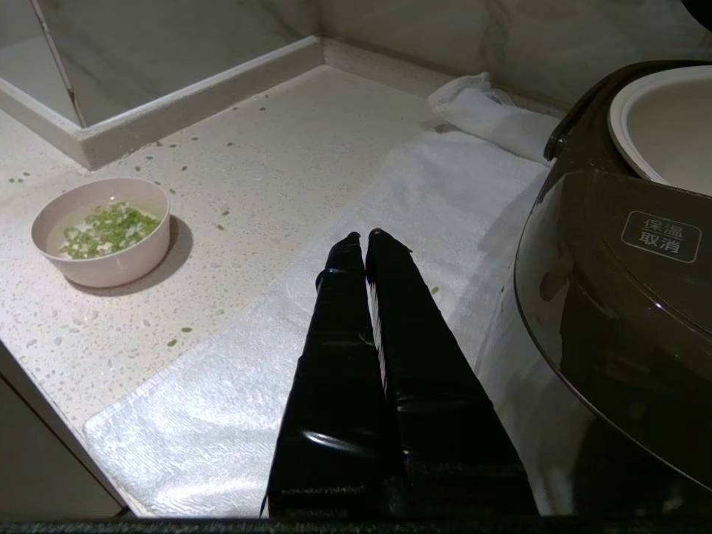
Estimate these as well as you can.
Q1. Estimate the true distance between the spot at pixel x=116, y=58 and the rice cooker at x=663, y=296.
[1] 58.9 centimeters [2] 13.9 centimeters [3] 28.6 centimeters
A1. 1

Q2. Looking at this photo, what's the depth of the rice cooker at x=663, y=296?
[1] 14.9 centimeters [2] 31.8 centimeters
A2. 1

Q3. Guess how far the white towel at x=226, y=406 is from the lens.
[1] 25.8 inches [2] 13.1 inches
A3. 2

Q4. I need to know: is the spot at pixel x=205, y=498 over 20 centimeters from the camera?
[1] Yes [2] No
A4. 1

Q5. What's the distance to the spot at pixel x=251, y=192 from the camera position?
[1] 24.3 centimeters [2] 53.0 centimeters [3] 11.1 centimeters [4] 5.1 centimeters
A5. 2

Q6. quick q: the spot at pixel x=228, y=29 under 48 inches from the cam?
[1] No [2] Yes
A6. 2

